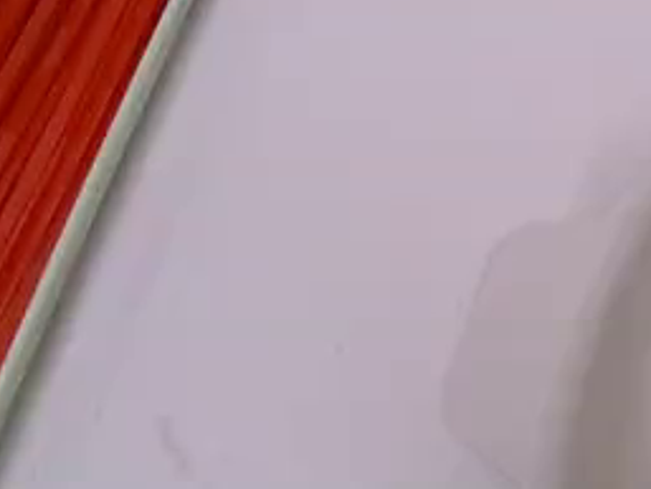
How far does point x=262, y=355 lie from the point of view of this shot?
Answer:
around 11.5 in
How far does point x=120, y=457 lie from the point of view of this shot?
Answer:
around 11.6 in
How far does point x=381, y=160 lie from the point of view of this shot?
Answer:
around 11.8 in
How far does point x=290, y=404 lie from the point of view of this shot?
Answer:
around 11.2 in
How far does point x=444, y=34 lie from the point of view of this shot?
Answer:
around 12.1 in
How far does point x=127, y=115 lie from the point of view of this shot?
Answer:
around 12.5 in
